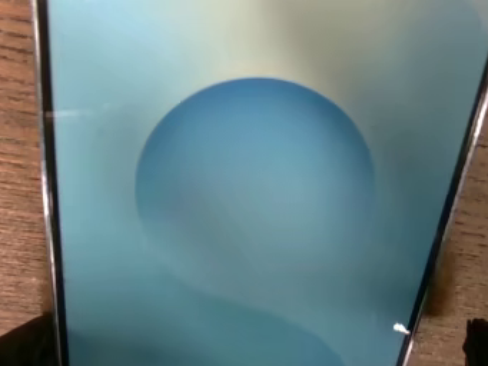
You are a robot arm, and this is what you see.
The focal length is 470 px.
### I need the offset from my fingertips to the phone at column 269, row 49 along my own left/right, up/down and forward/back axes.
Right: 0.0 inches / up: 2.3 inches / forward: 0.2 inches

